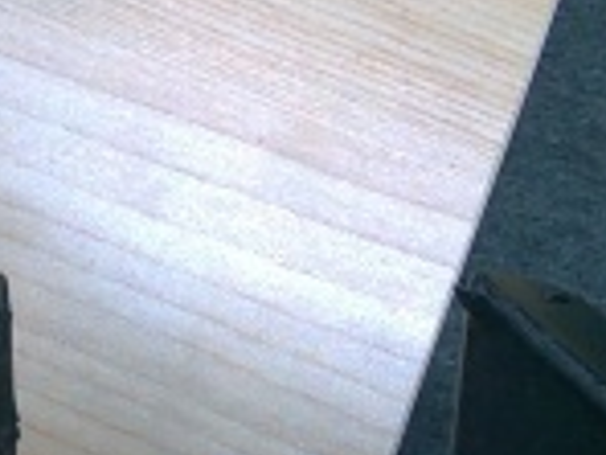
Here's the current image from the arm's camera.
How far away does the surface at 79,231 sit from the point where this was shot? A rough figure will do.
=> Approximately 17 cm.
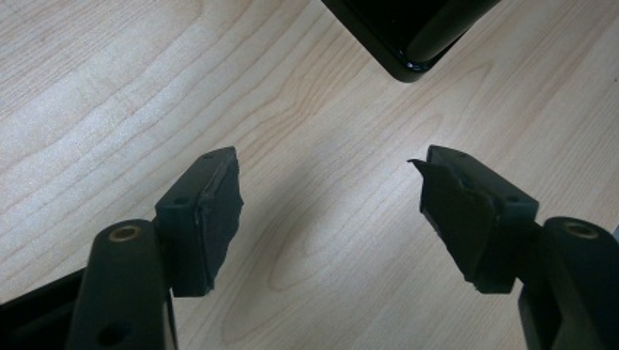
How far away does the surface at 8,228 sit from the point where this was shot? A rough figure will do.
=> Approximately 13 cm.
